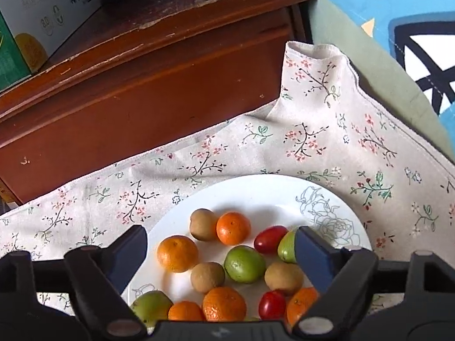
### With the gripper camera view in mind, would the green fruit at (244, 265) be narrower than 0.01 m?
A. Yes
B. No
B

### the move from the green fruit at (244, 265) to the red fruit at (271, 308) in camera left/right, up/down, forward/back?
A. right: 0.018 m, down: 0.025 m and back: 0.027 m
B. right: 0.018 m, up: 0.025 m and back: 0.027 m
A

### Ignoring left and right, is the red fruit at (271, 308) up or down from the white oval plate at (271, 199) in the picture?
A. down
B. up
A

